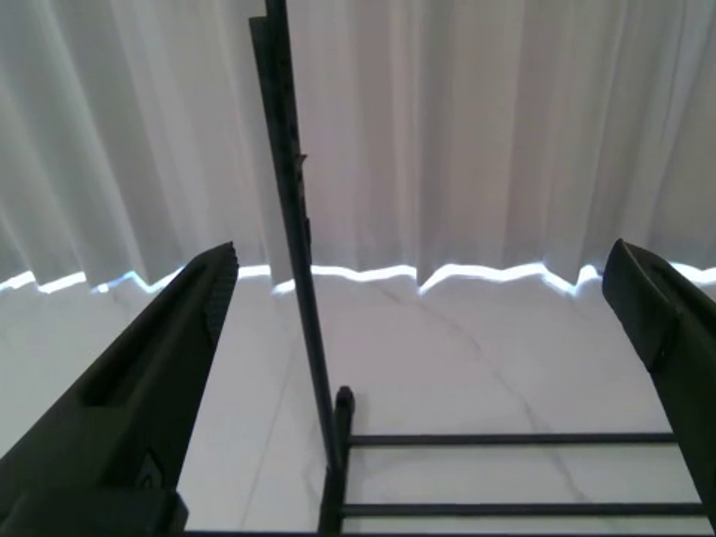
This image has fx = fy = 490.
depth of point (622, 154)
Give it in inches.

46.0 in

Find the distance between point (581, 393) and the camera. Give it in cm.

100.6 cm

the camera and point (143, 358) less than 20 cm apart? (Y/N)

Y

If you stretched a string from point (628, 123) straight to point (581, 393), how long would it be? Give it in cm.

65.3 cm

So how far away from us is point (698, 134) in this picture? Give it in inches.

44.7 in

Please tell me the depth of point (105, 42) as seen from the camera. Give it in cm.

116.3 cm

